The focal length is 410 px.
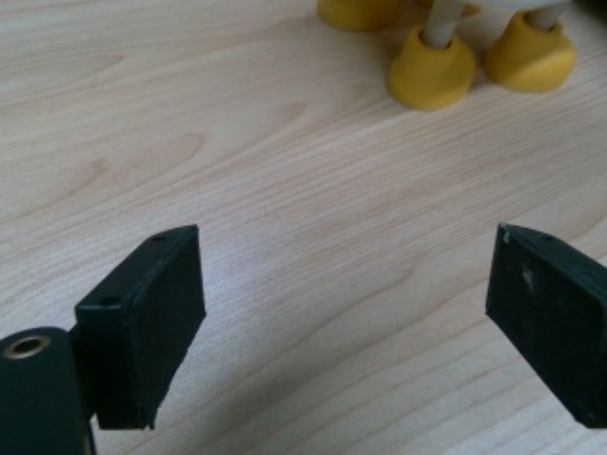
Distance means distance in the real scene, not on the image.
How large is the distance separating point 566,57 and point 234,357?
21.5cm

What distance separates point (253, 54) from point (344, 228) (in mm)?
109

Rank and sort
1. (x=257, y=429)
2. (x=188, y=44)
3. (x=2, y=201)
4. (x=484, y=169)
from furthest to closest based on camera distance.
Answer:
(x=188, y=44) → (x=484, y=169) → (x=2, y=201) → (x=257, y=429)

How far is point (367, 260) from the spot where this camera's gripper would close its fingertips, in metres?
0.046

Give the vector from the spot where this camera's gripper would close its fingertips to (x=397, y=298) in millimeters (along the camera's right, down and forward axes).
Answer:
(24, 18, 37)

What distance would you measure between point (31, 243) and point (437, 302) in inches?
5.87

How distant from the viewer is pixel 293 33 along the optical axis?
223 millimetres

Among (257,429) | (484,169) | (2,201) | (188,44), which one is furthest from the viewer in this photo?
(188,44)

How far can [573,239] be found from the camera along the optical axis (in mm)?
172

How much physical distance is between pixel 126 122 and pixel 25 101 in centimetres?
4.6

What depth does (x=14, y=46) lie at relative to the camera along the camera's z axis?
0.646 feet

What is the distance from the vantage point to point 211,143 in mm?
179

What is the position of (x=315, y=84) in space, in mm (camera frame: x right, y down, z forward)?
(6, -71, 204)

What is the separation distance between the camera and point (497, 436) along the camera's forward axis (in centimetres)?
13.0

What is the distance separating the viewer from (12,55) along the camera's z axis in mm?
194

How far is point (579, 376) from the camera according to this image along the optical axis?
0.070 m

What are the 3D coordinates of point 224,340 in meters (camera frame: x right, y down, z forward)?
(-0.026, 0.038, 0.137)

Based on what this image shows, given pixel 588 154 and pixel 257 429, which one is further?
pixel 588 154

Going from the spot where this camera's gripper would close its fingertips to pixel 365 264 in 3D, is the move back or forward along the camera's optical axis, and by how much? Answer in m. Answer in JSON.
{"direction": "forward", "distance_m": 0.043}

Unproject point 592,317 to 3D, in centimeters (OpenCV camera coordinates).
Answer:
(4.8, 1.5, 6.7)

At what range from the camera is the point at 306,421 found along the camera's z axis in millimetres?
127

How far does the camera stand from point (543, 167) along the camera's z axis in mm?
190

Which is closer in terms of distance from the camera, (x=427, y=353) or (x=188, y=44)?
(x=427, y=353)

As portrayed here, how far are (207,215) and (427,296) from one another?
0.089 meters

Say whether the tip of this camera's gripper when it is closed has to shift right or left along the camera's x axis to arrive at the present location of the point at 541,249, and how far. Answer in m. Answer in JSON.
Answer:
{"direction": "right", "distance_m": 0.038}
